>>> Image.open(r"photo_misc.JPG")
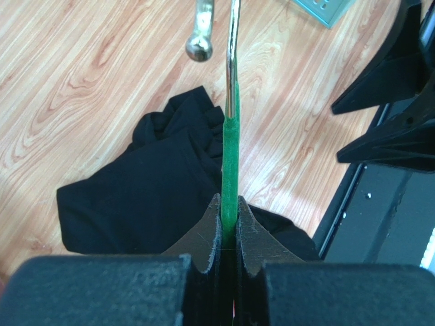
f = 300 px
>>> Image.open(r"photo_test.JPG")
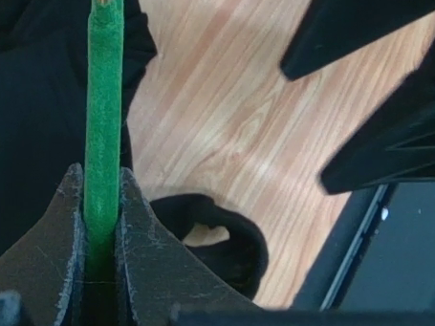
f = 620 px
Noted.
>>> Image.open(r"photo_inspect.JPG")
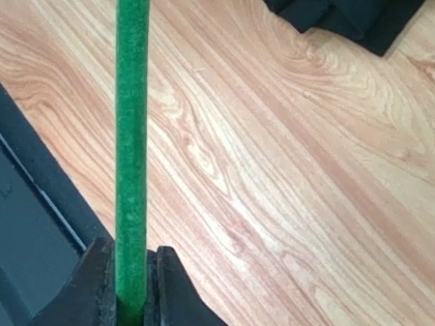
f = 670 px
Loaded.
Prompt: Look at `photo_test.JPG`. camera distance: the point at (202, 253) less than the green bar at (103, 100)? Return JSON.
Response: {"result": false}

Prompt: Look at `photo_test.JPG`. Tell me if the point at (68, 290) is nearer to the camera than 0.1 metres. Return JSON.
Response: {"result": true}

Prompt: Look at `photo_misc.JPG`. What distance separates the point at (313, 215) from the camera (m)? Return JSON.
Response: {"result_m": 0.377}

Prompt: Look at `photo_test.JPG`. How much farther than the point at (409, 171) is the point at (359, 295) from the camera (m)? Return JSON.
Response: {"result_m": 0.142}

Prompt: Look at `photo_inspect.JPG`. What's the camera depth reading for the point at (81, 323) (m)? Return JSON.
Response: {"result_m": 0.091}

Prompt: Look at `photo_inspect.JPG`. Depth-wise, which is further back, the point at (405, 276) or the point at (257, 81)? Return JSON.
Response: {"result": "point at (257, 81)"}

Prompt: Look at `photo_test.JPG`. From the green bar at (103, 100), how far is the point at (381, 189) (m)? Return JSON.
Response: {"result_m": 0.330}

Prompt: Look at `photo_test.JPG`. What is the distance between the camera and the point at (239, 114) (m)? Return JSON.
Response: {"result_m": 0.398}

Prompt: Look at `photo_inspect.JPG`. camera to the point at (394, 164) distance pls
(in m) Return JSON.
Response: {"result_m": 0.378}

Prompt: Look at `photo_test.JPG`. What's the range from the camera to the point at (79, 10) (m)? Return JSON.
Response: {"result_m": 0.346}

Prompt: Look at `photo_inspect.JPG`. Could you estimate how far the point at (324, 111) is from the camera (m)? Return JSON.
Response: {"result_m": 0.398}

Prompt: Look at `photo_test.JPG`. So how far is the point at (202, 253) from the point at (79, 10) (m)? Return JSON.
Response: {"result_m": 0.160}

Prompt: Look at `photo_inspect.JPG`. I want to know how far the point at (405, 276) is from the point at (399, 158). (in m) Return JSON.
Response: {"result_m": 0.064}

